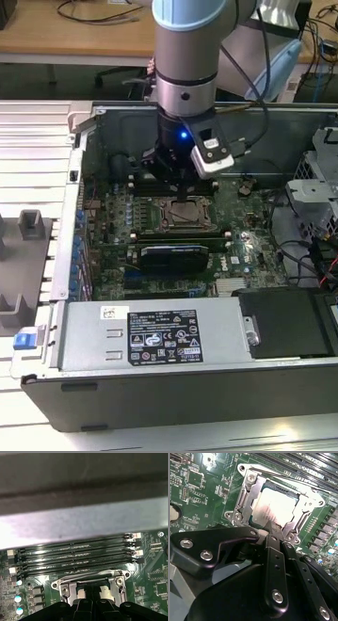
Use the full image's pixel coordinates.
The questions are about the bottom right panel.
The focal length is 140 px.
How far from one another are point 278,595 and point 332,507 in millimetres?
137

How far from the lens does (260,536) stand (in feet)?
0.397

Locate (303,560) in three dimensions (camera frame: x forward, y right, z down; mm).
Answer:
(113, 41, 20)

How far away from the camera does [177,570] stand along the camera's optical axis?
7.0 cm

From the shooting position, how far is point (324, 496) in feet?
0.494

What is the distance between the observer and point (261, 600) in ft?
0.202

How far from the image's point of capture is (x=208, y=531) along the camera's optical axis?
88mm

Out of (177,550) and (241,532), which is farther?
(241,532)

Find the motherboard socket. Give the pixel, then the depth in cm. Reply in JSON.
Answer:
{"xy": [253, 498], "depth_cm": 15.4}

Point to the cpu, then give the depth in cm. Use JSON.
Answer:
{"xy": [272, 509], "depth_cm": 15.6}

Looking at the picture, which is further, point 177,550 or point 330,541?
point 330,541

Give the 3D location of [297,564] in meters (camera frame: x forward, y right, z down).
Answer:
(0.094, 0.030, 0.019)

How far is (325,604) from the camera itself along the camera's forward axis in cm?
6.8

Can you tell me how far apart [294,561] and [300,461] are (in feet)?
0.334

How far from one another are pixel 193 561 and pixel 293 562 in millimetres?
65

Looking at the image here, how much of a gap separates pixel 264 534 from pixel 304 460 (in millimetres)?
85

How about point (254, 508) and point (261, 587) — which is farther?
point (254, 508)

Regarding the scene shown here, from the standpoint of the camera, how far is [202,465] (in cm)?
14.9

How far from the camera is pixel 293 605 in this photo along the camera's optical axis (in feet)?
0.227
